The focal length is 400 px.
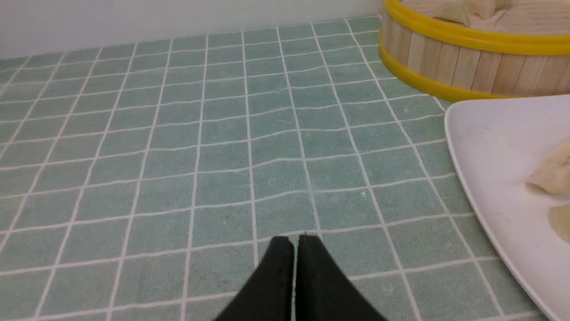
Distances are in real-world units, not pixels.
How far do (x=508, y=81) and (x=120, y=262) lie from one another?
14.03 inches

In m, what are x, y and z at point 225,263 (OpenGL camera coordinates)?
(-0.042, -0.068, -0.277)

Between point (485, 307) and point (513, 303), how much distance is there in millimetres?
17

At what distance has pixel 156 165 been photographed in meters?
0.360

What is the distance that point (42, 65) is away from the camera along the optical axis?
52.3 cm

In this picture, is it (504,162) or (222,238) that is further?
(504,162)

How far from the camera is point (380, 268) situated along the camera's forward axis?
0.872ft

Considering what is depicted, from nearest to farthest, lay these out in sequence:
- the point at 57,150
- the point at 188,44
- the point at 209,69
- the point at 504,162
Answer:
the point at 504,162 → the point at 57,150 → the point at 209,69 → the point at 188,44

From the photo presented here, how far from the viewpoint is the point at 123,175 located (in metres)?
0.352

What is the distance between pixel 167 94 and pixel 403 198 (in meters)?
0.282

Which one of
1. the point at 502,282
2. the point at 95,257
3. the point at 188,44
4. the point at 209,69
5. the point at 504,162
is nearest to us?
the point at 502,282

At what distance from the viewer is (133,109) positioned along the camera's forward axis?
432 millimetres

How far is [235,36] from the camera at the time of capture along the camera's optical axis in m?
0.545

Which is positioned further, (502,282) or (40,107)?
(40,107)

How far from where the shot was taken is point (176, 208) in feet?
1.045

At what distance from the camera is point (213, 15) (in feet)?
1.777

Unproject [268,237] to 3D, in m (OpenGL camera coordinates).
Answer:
(-0.013, -0.052, -0.291)

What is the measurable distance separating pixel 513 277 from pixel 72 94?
464 mm

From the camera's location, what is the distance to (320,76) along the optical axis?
0.452 m

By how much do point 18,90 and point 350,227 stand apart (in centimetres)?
43.1

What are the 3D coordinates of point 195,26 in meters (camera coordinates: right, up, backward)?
(-0.124, 0.188, -0.549)

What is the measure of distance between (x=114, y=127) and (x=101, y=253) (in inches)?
6.28

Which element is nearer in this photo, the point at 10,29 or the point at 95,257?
the point at 95,257
